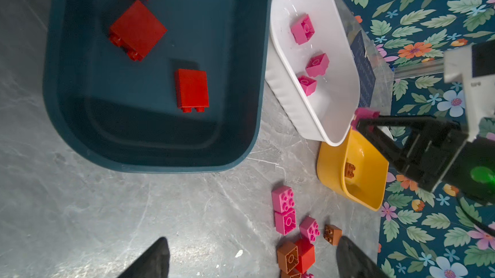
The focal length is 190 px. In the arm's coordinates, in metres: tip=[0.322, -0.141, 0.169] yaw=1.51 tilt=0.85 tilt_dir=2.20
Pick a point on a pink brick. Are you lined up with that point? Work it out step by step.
Pink brick: at (286, 219)
Spot straight below the gripper: (166, 189)
Gap right in the image ~ 0.178 m
Gap up in the image ~ -0.067 m
Image right, in the arm's axes = (cos(yaw), sin(yaw)) = (cos(1.51), sin(1.51)) = (0.061, 0.998)
Image up, in the arm's axes = (-sin(yaw), cos(yaw)) = (-0.998, 0.061)
Move = gap right * image right + gap up * image up = 0.178 * (0.061, 0.998) + (-0.067) * (-0.998, 0.061) = (0.078, 0.174) m
New position = tip + move = (0.322, -0.141) + (0.078, 0.174) = (0.400, 0.033) m
Length of the move = sqrt(0.078**2 + 0.174**2) = 0.191 m
Lined up (within 0.02 m)? 0.191 >= 0.02, so no
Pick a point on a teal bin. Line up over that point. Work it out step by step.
Teal bin: at (116, 117)
Spot straight below the gripper: (166, 189)
Gap right in the image ~ -0.046 m
Gap up in the image ~ 0.072 m
Image right, in the arm's axes = (cos(yaw), sin(yaw)) = (cos(1.51), sin(1.51)) = (0.061, 0.998)
Image up, in the arm's axes = (-sin(yaw), cos(yaw)) = (-0.998, 0.061)
Move = gap right * image right + gap up * image up = -0.046 * (0.061, 0.998) + 0.072 * (-0.998, 0.061) = (-0.075, -0.042) m
New position = tip + move = (0.322, -0.141) + (-0.075, -0.042) = (0.247, -0.183) m
Length of the move = sqrt((-0.075)**2 + (-0.042)**2) = 0.086 m
Lined up before moving (within 0.02 m)? 0.086 >= 0.02, so no
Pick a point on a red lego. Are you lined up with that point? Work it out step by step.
Red lego: at (137, 31)
Spot straight below the gripper: (166, 189)
Gap right in the image ~ -0.033 m
Gap up in the image ~ 0.145 m
Image right, in the arm's axes = (cos(yaw), sin(yaw)) = (cos(1.51), sin(1.51)) = (0.061, 0.998)
Image up, in the arm's axes = (-sin(yaw), cos(yaw)) = (-0.998, 0.061)
Move = gap right * image right + gap up * image up = -0.033 * (0.061, 0.998) + 0.145 * (-0.998, 0.061) = (-0.147, -0.024) m
New position = tip + move = (0.322, -0.141) + (-0.147, -0.024) = (0.175, -0.165) m
Length of the move = sqrt((-0.147)**2 + (-0.024)**2) = 0.149 m
Lined up (within 0.02 m)? 0.149 >= 0.02, so no
